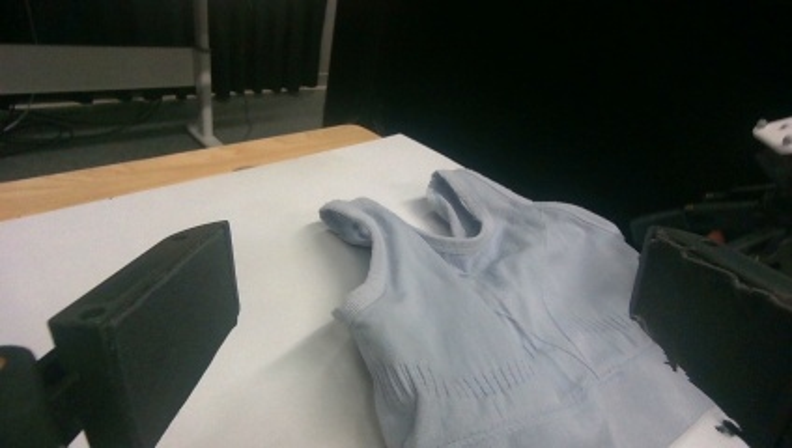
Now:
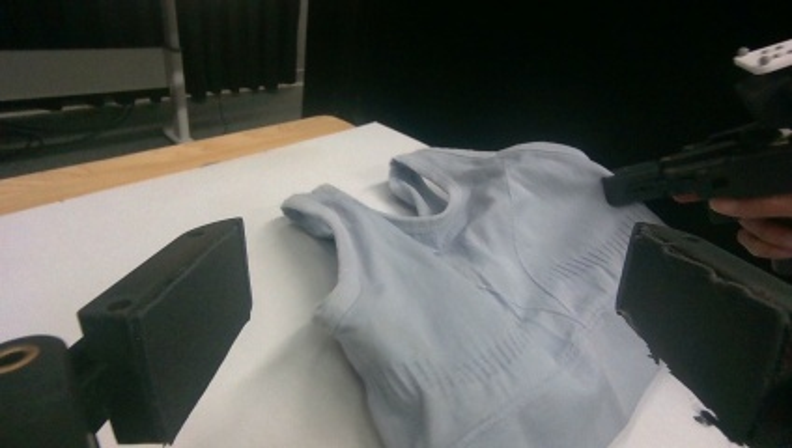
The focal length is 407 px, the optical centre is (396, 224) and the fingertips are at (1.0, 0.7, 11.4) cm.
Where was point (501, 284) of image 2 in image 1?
[521, 314]
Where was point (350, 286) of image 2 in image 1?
[373, 289]
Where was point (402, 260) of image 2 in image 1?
[427, 275]
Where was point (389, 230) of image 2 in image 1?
[421, 246]
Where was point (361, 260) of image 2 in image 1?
[390, 268]
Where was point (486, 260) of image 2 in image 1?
[511, 289]
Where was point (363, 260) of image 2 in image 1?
[391, 268]
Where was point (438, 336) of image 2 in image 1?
[445, 349]
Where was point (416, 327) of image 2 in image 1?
[426, 336]
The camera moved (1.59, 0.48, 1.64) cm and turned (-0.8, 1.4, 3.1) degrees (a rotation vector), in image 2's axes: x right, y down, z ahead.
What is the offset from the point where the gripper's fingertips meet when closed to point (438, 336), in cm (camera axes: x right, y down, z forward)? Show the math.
Same point in image 1: (445, 349)
Lens distortion: small
Without the rotation = (445, 349) rotated by (0.8, -1.4, -3.1) degrees = (441, 340)
Parallax in y = 340 - 336 = 4 px, too small to triangulate
Estimated depth: about 23.1 cm
Right of the camera = (x - centre x) * depth / focal length = (438 - 396) * 23.1 / 407 = 2.4 cm
Down from the camera = (y - centre y) * depth / focal length = (336 - 224) * 23.1 / 407 = 6.4 cm
From the fingertips = (right, down, depth) - fingertips = (2.4, 6.4, 23.1) - (1.0, 0.7, 11.4) = (1.4, 5.7, 11.7) cm
Between the fingers? no
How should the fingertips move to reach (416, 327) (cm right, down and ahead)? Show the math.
Same point in image 1: (426, 336)
Lens distortion: small
Without the rotation = (426, 336) rotated by (0.8, -1.4, -3.1) degrees = (422, 328)
Parallax in x = 422 - 416 = 6 px, too small to triangulate
Estimated depth: about 23.3 cm
Right of the camera = (x - centre x) * depth / focal length = (416 - 396) * 23.3 / 407 = 1.1 cm
Down from the camera = (y - centre y) * depth / focal length = (327 - 224) * 23.3 / 407 = 5.9 cm
From the fingertips = (right, down, depth) - fingertips = (1.1, 5.9, 23.3) - (1.0, 0.7, 11.4) = (0.1, 5.2, 11.9) cm
Between the fingers? no
